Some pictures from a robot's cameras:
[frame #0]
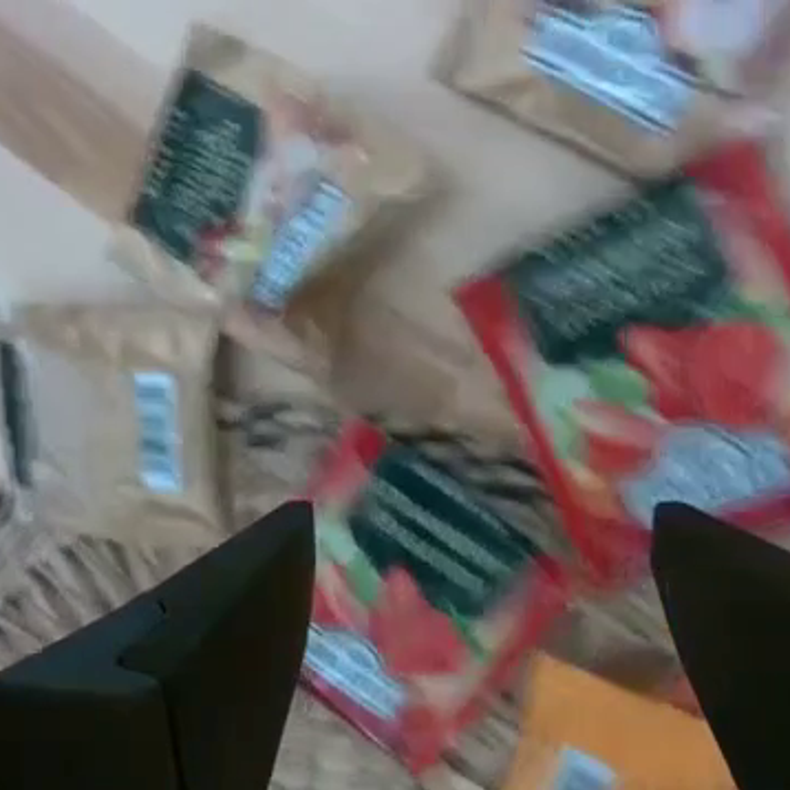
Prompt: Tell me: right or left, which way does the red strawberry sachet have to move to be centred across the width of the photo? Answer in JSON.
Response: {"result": "left"}

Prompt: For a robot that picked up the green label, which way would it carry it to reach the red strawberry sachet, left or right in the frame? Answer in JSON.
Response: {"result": "right"}

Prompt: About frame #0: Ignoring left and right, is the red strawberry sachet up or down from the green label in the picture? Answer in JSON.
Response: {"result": "down"}

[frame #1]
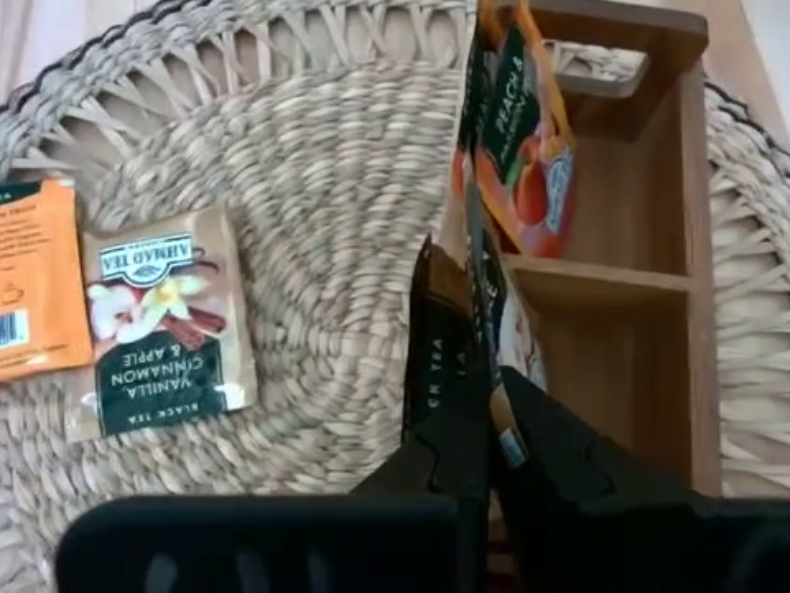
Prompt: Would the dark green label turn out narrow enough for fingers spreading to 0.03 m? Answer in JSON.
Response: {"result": false}

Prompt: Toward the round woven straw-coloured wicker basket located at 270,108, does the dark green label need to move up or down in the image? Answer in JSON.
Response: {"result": "up"}

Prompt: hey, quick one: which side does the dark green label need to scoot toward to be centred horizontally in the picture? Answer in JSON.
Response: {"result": "right"}

